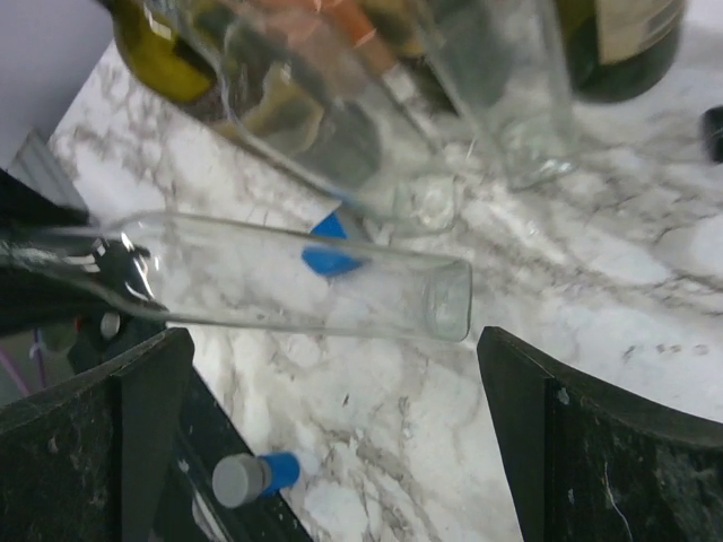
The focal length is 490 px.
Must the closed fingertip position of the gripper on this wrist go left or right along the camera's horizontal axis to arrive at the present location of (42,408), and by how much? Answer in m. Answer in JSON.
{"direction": "left", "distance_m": 0.049}

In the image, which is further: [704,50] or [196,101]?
[704,50]

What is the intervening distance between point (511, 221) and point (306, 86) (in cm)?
18.6

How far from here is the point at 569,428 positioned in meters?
0.09

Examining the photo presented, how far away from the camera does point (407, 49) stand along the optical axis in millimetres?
303

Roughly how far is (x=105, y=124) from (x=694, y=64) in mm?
614

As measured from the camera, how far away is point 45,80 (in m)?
0.66

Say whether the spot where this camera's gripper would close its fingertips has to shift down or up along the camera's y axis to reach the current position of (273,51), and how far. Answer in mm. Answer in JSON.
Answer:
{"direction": "up", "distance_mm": 111}

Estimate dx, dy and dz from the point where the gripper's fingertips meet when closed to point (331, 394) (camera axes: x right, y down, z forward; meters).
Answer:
(-0.016, 0.076, 0.231)

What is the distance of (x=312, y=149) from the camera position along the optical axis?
25.3cm

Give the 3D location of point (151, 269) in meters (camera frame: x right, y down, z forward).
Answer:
(-0.097, -0.001, 0.225)

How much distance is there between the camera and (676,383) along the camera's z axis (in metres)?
0.28

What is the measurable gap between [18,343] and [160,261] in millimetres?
497

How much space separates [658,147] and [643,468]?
0.30 meters

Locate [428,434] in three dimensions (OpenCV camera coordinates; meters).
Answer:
(0.046, 0.113, 0.338)

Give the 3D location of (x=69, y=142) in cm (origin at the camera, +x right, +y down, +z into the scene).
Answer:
(-38.9, -17.1, 64.3)

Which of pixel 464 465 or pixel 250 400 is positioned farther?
pixel 250 400

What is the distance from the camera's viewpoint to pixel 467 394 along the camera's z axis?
0.33 meters

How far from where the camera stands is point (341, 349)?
384 mm

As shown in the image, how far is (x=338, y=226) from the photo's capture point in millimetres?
383

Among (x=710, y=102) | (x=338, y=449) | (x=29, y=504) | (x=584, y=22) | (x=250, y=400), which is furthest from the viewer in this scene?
(x=250, y=400)

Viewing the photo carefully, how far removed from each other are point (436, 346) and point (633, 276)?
0.435 ft

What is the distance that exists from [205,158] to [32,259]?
305mm

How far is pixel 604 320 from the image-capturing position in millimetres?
303

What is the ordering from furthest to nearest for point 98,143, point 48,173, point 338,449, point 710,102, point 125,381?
point 48,173
point 98,143
point 338,449
point 710,102
point 125,381

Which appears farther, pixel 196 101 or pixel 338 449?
pixel 338 449

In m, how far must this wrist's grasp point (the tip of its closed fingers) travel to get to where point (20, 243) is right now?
0.17
